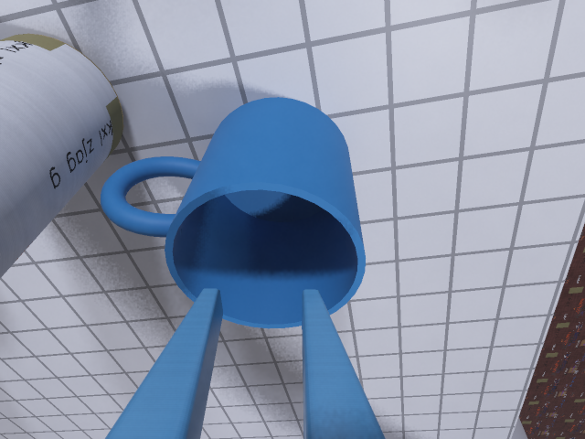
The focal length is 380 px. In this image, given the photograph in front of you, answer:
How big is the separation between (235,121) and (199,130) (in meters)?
0.033

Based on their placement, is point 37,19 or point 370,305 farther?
point 370,305

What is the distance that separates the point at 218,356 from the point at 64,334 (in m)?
0.129

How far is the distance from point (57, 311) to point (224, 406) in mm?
184

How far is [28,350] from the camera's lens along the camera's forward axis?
0.336 metres

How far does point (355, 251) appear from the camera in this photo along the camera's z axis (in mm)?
156

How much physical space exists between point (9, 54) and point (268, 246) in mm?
140

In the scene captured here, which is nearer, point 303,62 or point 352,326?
point 303,62

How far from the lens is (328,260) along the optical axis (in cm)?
18.6

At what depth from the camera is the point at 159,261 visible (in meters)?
0.261

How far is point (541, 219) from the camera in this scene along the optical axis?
226 mm

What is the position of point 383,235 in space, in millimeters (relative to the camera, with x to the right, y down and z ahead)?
(57, 10, 238)

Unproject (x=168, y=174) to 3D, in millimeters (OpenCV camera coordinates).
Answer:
(-61, -22, 189)

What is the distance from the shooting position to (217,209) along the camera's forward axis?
205 mm

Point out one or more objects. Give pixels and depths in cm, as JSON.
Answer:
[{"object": "mug", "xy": [257, 226], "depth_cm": 22.3}]

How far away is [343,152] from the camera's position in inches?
7.02

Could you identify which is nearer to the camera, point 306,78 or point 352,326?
point 306,78

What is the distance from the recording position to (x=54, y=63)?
0.158 m
